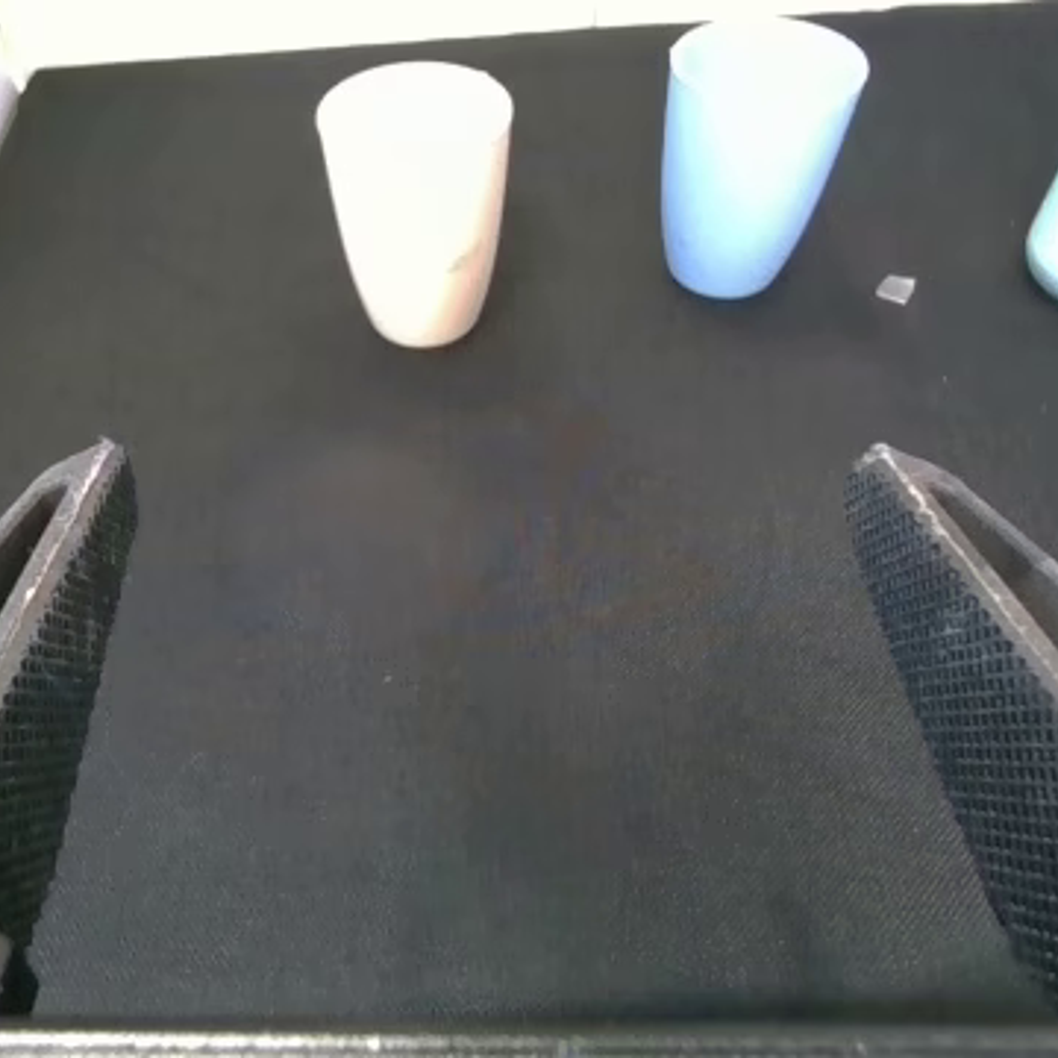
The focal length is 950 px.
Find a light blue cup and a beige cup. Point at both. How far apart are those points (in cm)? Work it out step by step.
Light blue cup: pixel (768, 74), depth ≈ 41.8 cm
Beige cup: pixel (415, 116), depth ≈ 41.2 cm
Gap across the image ≈ 15.8 cm
Depth gap = 41.8 − 41.2 = 0.6 cm
Total distance = √(gap across the image² + depth gap²) = √(15.8² + 0.6²) = 15.8 cm
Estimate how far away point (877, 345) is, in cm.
42.3
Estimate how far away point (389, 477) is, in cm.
39.3
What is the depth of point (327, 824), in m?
0.302
